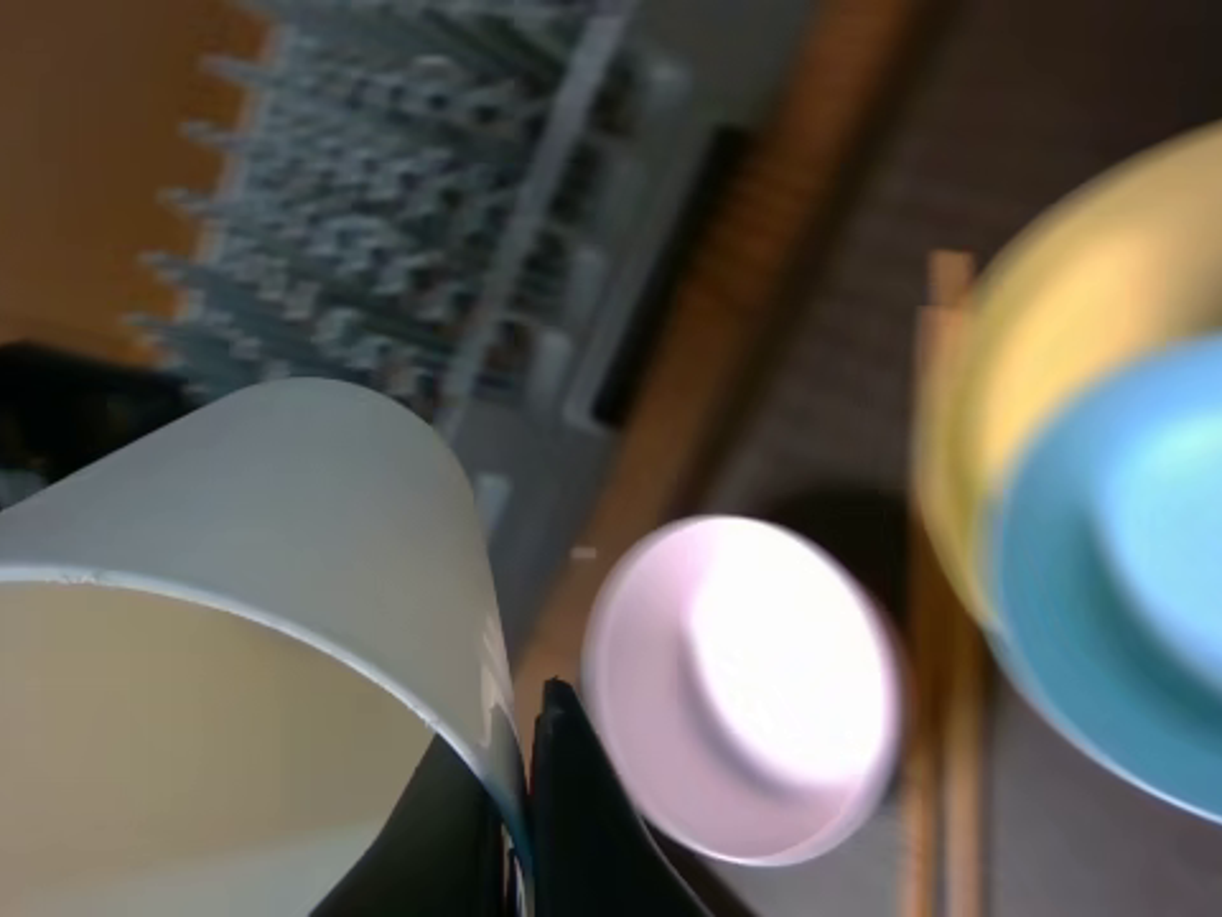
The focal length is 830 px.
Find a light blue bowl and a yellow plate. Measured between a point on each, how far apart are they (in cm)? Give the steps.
Light blue bowl: pixel (1157, 559), depth ≈ 24.3 cm
Yellow plate: pixel (1179, 253), depth ≈ 24.8 cm
Difference across the image ≈ 9.3 cm
Depth difference = 24.8 - 24.3 = 0.5 cm
Total distance = √(difference across the image² + depth difference²) = √(9.3² + 0.5²) = 9.3 cm
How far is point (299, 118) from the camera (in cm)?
66.3
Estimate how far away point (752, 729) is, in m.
0.33
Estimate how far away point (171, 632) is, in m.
0.13
